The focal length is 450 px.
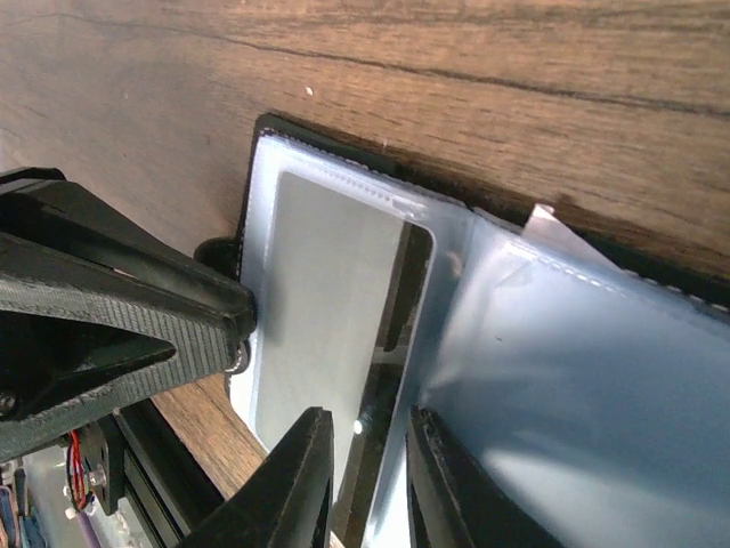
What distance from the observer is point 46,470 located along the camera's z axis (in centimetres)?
51.6

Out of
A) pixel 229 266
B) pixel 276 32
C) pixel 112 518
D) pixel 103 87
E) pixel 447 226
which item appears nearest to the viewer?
pixel 447 226

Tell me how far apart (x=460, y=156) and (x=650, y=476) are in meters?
0.064

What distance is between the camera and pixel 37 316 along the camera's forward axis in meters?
0.128

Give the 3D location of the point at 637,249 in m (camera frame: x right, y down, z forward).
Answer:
(0.044, -0.004, 0.071)

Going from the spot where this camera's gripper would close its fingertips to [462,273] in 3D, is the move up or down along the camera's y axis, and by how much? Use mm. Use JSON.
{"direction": "up", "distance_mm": 35}

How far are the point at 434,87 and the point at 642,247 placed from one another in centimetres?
5.1

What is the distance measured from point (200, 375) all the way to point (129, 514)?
0.781 ft

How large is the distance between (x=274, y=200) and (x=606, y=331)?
3.39 inches

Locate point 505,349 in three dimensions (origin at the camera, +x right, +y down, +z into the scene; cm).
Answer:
(2.5, 1.3, 7.8)

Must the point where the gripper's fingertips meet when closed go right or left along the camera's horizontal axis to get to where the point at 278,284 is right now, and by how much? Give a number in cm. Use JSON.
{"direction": "left", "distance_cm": 2.5}

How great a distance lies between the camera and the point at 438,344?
89 millimetres

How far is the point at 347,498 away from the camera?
0.114 meters

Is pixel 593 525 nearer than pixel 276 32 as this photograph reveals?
Yes

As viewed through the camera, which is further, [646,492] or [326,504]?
[326,504]

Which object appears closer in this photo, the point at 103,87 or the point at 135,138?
the point at 135,138

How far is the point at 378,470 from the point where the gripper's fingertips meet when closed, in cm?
1.6

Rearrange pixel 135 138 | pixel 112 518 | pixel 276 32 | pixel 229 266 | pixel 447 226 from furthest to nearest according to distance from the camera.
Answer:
pixel 112 518
pixel 135 138
pixel 229 266
pixel 276 32
pixel 447 226

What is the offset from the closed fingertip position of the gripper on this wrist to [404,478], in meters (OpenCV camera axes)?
(0.008, 0.012, 0.005)

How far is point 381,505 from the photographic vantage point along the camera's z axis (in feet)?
0.351

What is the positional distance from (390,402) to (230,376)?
0.253ft

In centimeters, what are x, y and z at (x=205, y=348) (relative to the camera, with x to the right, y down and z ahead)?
(-4.3, 2.1, 12.3)

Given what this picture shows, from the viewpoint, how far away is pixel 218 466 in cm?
19.3

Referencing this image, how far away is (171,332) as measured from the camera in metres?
0.118

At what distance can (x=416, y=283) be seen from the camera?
0.292 feet

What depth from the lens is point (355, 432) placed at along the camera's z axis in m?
0.108
